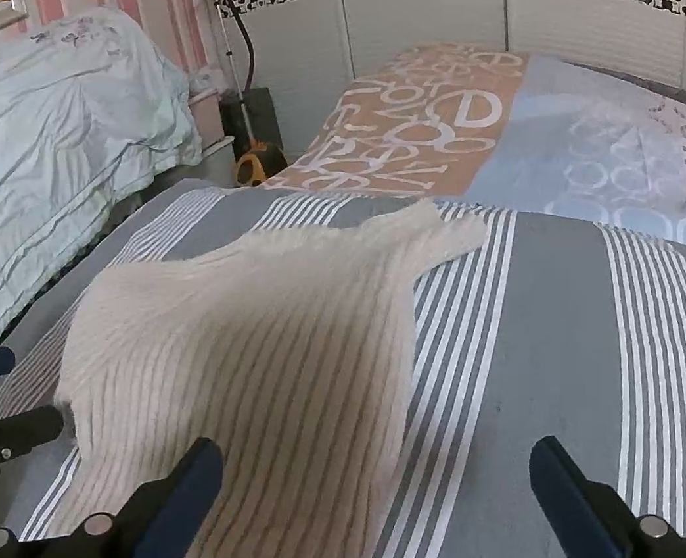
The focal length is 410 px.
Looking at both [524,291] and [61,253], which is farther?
[61,253]

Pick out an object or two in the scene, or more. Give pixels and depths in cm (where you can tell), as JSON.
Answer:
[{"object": "grey-and-white striped bedcover", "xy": [556, 411], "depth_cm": 20.3}, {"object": "cream ribbed knit sweater", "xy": [253, 411]}]

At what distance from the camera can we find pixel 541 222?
35.4 centimetres

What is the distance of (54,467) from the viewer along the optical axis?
22.5 centimetres

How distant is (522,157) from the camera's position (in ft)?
2.72

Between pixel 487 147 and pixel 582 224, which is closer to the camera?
pixel 582 224

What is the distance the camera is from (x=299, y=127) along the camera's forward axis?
2648 millimetres

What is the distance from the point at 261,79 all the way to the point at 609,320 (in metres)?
2.79

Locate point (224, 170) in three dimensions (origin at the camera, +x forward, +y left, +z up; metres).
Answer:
(2.367, 0.727, 0.678)

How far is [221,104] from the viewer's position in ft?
7.58

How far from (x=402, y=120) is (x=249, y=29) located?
190.1cm

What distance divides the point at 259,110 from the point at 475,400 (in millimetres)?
2584

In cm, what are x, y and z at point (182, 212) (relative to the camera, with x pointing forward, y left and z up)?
(50.0, 20.9, 9.0)

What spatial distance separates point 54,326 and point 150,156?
4.723ft

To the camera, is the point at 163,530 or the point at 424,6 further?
the point at 424,6

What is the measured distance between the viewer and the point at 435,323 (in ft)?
0.90

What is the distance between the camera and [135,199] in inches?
71.96

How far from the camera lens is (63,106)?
3.753ft
